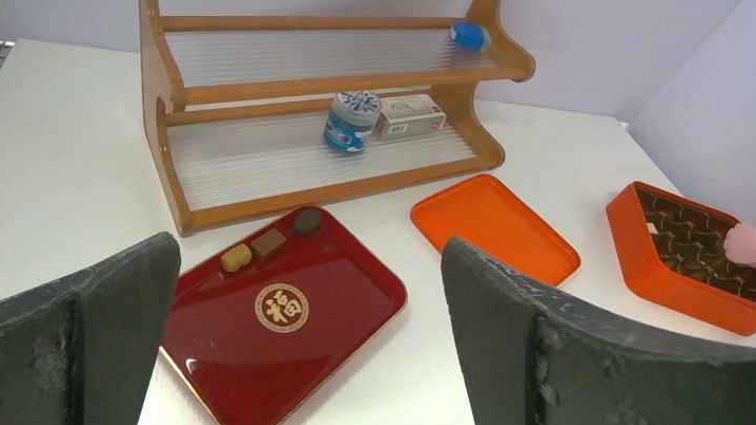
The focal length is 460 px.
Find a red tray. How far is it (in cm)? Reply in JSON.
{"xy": [251, 363], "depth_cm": 42.3}
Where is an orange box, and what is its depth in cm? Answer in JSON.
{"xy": [669, 231], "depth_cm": 65.3}
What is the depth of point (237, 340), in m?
0.435
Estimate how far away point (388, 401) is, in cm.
43.2
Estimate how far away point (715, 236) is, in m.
0.671
